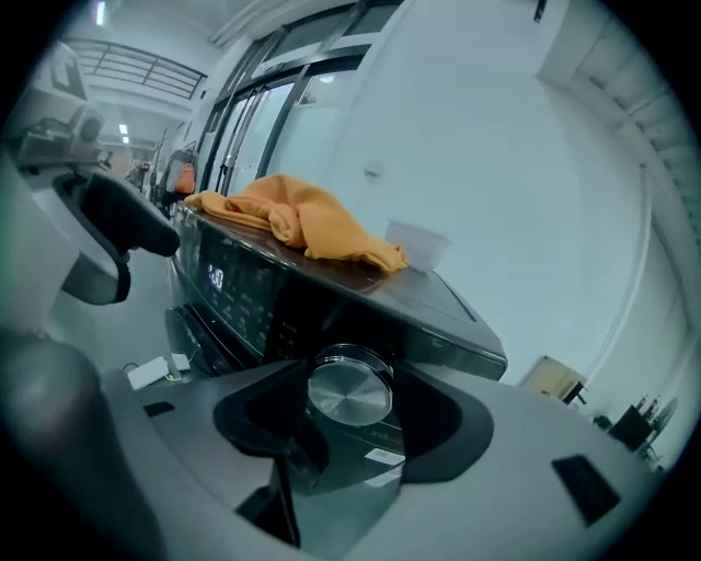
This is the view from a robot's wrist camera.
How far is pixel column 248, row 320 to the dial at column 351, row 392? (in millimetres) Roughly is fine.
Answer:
114mm.
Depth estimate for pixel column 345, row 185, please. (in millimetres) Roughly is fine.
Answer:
897mm.
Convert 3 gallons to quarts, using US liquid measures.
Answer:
3 US gallons is equal to 12 quarts.
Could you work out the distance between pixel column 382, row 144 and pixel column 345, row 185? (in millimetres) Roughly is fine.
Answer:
320mm.
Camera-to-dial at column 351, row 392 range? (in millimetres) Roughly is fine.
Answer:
96mm.
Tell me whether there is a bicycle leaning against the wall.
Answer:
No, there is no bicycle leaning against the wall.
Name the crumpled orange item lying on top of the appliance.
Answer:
A piece of cloth
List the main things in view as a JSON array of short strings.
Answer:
["washing machine", "cloth", "plastic container", "round knob", "robot gripper", "glass doors", "wall", "railing"]
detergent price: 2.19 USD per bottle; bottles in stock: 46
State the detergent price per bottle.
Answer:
The detergent costs 2.19 USD per bottle.
